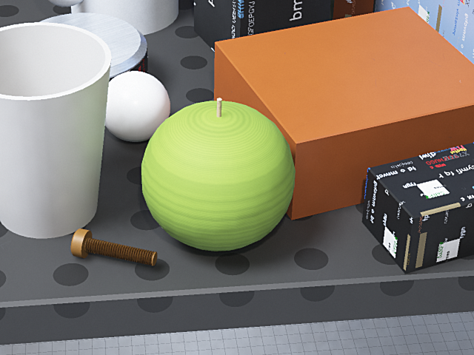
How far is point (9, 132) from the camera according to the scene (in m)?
0.597

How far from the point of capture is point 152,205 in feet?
2.027

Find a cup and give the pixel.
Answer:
(51,126)

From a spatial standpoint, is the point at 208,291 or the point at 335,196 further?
the point at 335,196

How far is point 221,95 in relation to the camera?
0.732 meters

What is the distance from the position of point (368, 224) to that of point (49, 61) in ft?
0.651

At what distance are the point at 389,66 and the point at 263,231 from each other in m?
0.147

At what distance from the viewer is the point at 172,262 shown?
24.95 inches

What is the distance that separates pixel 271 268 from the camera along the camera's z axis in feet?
2.072

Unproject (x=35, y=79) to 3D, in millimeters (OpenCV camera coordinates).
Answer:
(-112, -55, 658)

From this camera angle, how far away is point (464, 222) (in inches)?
24.60

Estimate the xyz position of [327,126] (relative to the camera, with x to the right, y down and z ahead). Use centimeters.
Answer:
(5.0, -2.8, 64.7)

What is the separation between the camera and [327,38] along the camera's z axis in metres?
0.727

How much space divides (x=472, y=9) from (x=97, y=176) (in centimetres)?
24.9

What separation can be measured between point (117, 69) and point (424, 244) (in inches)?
9.01

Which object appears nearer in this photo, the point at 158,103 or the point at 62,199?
the point at 62,199

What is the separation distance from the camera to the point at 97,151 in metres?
0.633

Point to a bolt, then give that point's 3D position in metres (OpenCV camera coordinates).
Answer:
[109, 249], at (-0.068, 0.038, 0.626)
